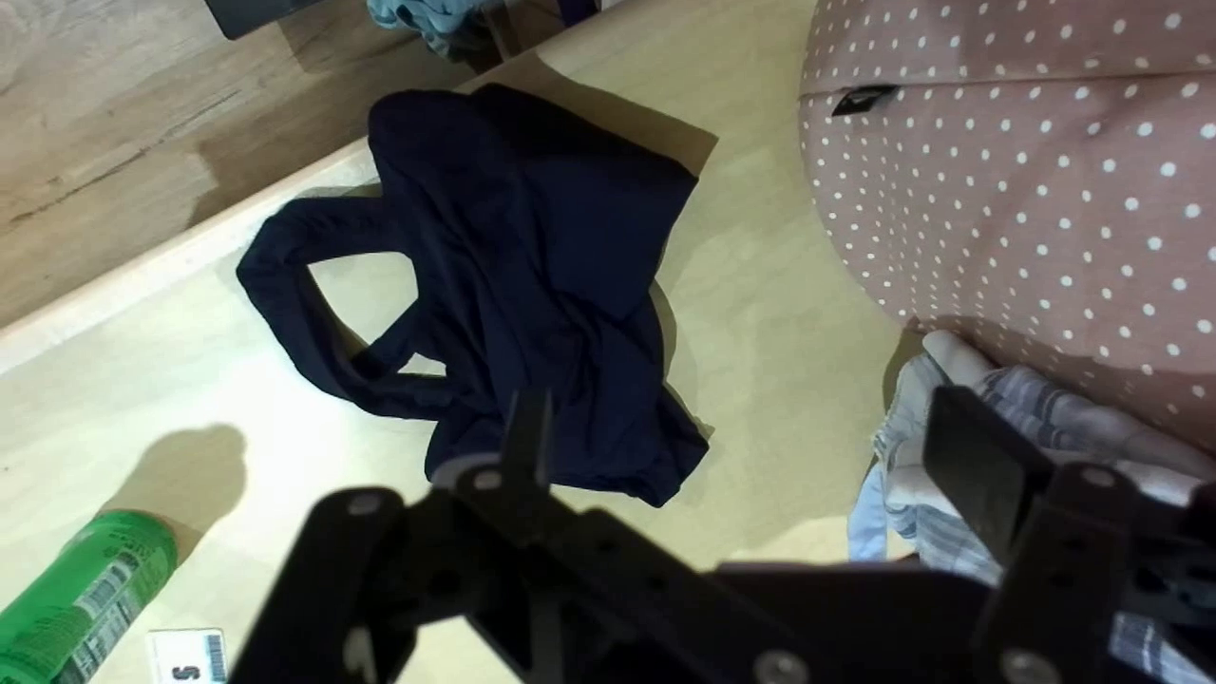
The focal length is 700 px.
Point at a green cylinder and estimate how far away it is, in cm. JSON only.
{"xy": [95, 590], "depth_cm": 42.4}
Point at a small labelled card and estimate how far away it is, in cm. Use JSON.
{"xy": [188, 655], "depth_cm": 53.7}
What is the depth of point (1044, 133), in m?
0.283
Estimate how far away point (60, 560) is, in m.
0.437
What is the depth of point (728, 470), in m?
0.543
